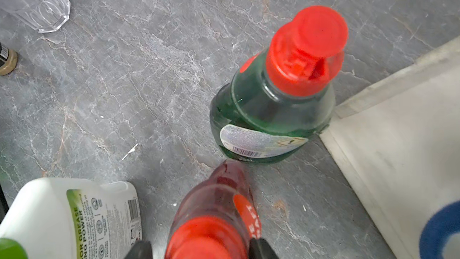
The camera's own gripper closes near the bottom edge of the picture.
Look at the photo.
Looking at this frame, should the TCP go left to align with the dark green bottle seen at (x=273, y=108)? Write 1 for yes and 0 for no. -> 0
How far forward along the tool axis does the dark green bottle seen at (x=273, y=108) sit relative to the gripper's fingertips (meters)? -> About 0.049 m
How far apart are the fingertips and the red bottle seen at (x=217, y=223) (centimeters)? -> About 1.9 cm
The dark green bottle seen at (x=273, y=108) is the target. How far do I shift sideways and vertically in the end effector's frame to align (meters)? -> Right 0.037 m, up 0.036 m
